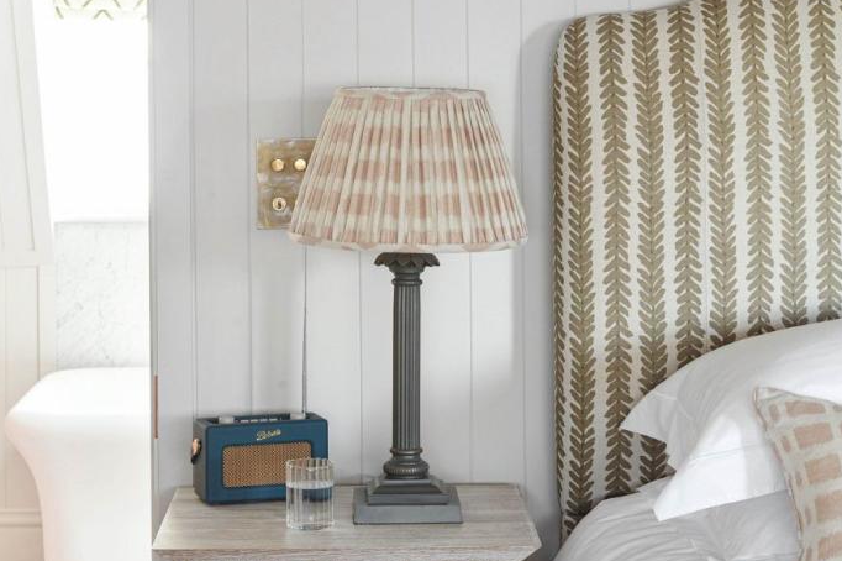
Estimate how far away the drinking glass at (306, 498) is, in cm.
223.4
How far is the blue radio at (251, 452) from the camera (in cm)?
237.7
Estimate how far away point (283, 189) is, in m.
2.518
